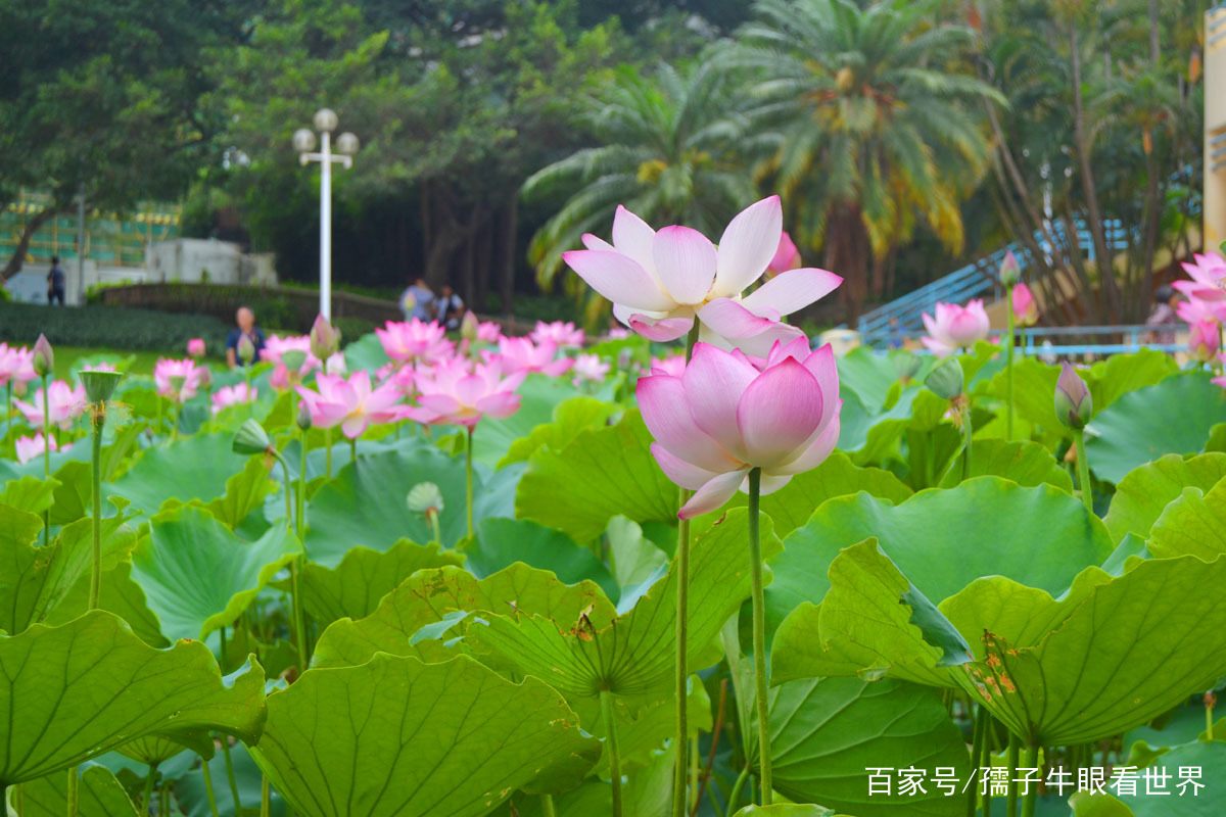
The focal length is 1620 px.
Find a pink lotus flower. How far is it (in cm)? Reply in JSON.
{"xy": [700, 280], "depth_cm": 170.7}
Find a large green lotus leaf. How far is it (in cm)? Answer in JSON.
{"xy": [945, 540], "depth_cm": 189.9}
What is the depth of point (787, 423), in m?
1.50
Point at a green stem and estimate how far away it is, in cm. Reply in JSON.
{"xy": [759, 637], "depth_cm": 154.7}
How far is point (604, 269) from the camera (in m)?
1.70
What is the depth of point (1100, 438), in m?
2.75
